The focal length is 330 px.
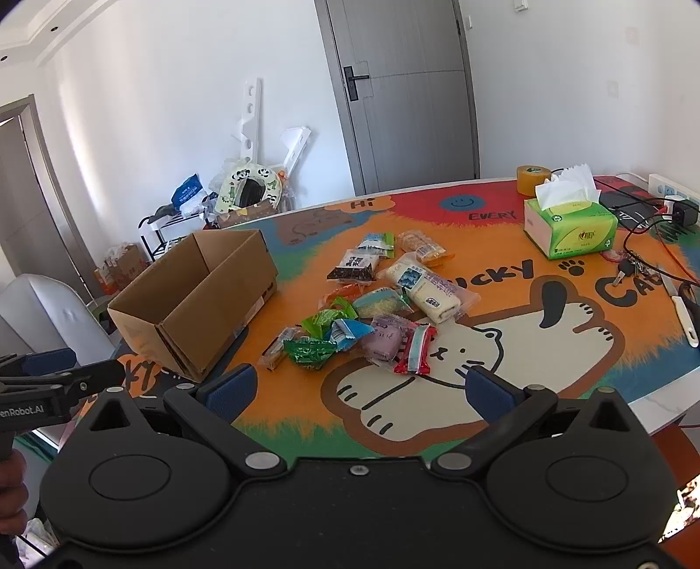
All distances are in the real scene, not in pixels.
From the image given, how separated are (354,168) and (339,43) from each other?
0.832 m

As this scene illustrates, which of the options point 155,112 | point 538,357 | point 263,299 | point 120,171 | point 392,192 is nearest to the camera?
point 538,357

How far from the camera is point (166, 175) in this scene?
1961 millimetres

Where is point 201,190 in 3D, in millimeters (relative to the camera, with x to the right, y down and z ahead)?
(-1095, -684, 2028)

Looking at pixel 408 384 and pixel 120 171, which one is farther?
pixel 120 171

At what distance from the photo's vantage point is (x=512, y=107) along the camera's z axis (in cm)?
127.8

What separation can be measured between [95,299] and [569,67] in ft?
11.747

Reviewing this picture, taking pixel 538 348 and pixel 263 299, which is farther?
pixel 263 299

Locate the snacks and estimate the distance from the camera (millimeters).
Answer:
(376, 306), 371 millimeters

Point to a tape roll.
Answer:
[531, 178]

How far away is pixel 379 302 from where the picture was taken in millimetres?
375

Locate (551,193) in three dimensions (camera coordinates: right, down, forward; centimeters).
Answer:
(28.2, -14.0, 40.8)

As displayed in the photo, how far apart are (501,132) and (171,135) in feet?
6.823

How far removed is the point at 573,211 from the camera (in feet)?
1.272

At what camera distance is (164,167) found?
192.6 cm

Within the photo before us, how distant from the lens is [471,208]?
589 mm

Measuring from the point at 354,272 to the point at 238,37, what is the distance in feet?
6.498

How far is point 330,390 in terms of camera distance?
315 mm

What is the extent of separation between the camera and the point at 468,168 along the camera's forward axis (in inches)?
79.67

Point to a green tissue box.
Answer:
[568, 227]
